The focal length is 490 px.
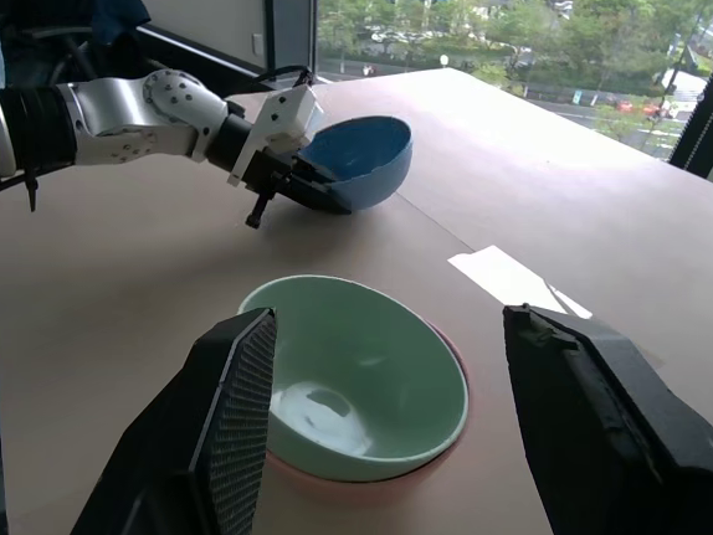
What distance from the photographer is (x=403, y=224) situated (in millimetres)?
501

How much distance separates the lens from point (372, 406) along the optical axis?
0.297 metres

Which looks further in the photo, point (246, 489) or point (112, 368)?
point (112, 368)

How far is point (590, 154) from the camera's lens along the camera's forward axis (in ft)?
2.275

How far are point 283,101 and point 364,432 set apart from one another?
0.272 m

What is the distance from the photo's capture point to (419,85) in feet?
2.827

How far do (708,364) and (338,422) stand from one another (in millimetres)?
302

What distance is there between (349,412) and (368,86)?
0.668m

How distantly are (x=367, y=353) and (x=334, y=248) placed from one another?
0.161 meters

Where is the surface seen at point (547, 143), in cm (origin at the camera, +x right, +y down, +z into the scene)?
(27.4, -17.9, 71.2)

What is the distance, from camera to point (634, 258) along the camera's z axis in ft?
1.619

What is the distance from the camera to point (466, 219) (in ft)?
1.709

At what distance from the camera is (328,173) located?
471mm

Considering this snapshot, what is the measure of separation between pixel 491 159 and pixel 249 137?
1.180 feet

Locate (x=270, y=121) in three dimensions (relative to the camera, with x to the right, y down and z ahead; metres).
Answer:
(-0.071, -0.120, 0.402)

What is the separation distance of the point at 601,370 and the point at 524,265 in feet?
1.364

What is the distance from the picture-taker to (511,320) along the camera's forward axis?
95 millimetres

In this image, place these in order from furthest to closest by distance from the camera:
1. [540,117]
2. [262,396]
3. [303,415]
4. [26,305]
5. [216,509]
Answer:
[540,117]
[26,305]
[303,415]
[262,396]
[216,509]

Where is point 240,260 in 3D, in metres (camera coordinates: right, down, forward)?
(-0.100, -0.006, 0.423)

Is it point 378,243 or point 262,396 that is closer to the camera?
point 262,396

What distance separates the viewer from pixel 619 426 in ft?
0.206

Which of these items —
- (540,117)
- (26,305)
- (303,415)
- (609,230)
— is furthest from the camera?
(540,117)

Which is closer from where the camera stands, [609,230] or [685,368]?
[685,368]
